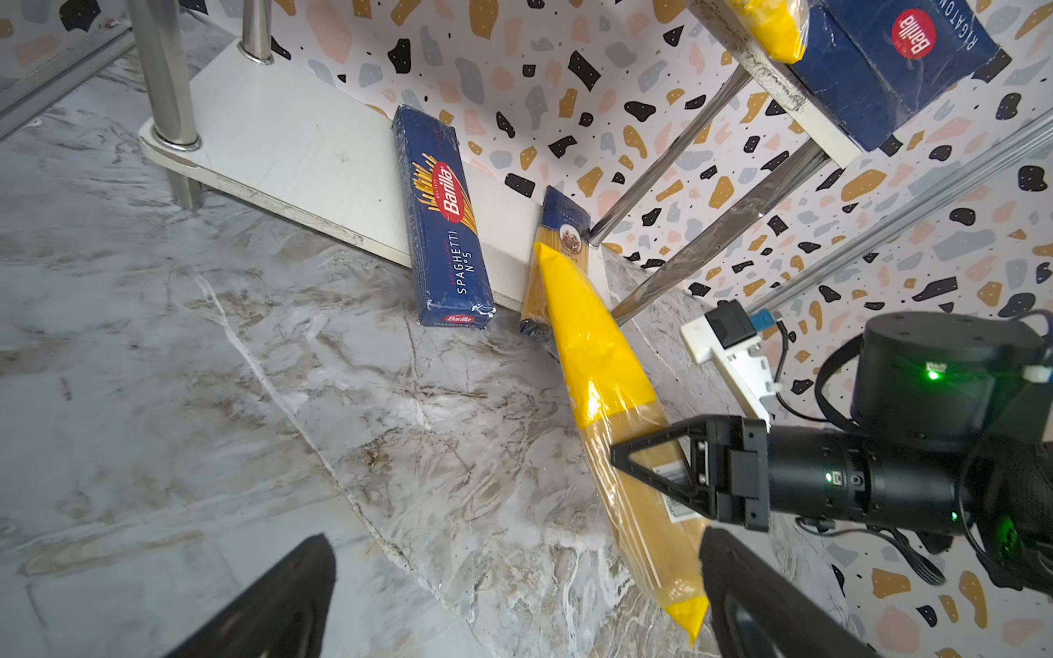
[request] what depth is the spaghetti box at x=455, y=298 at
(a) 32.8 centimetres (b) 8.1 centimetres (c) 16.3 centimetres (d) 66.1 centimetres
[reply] a
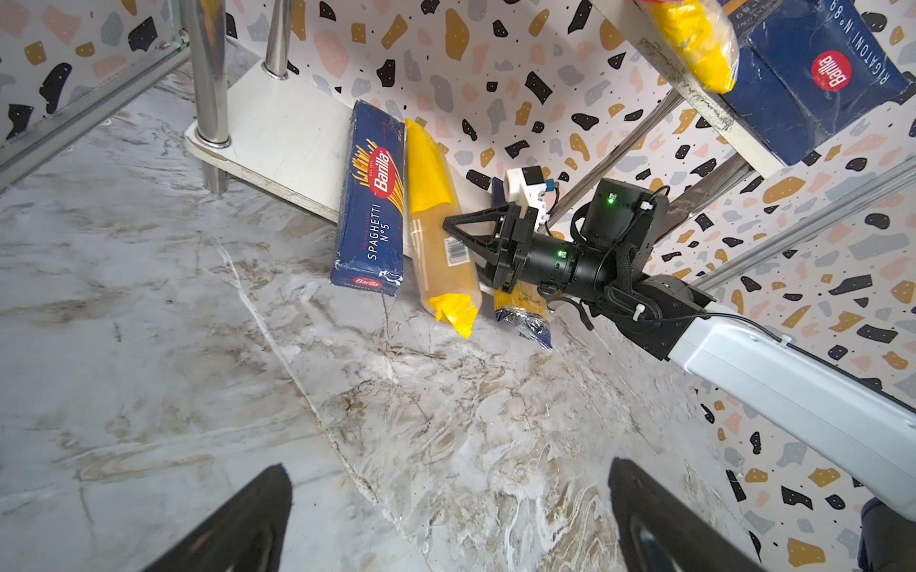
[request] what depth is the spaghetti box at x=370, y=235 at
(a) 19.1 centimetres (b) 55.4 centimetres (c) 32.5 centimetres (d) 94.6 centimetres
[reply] c
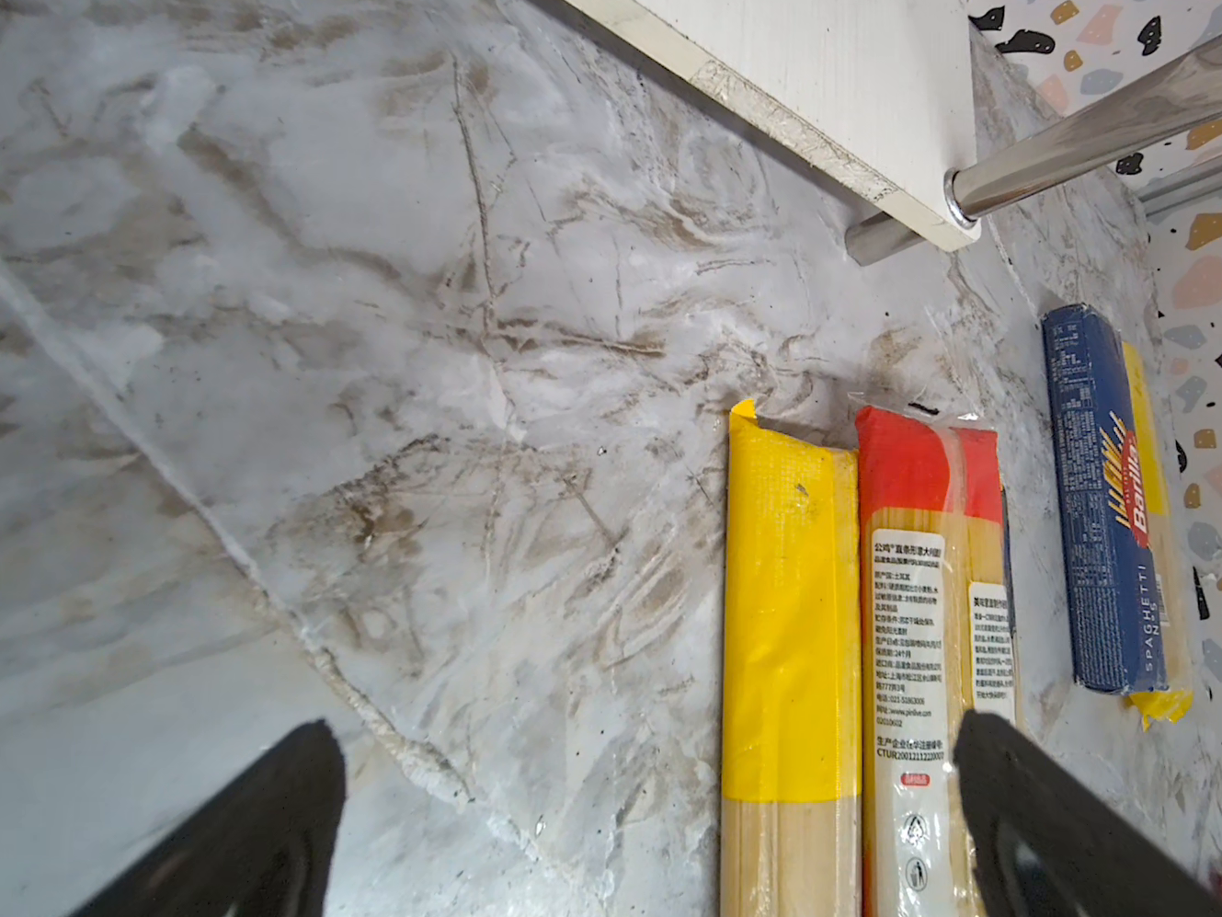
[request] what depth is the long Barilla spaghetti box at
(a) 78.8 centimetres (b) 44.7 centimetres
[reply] b
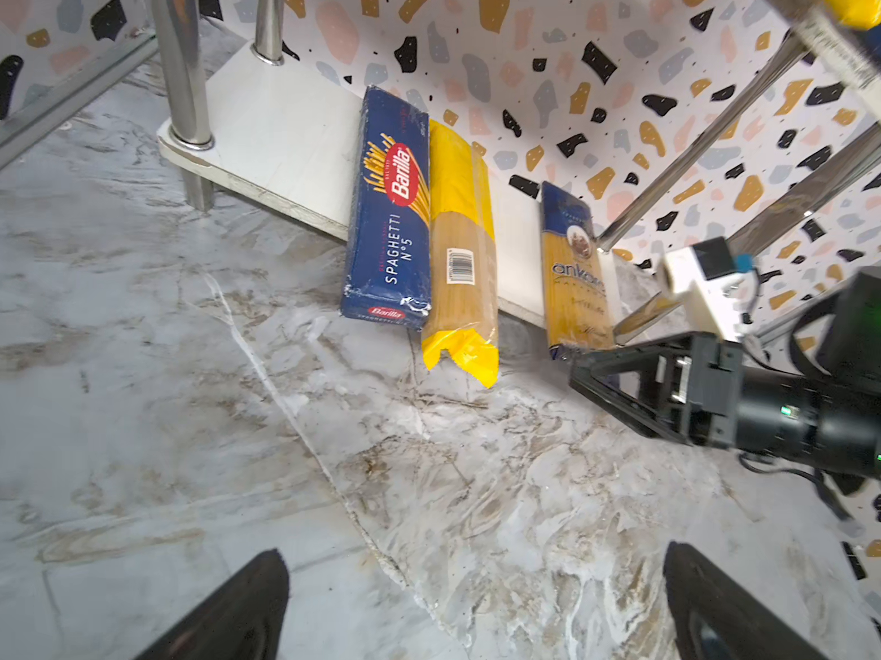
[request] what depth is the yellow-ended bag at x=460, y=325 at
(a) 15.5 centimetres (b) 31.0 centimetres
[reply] b
